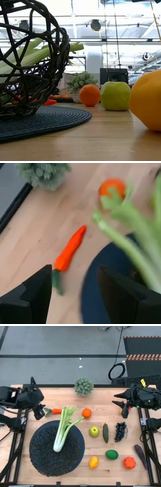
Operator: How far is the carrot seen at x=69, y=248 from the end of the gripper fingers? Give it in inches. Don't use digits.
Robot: eleven inches
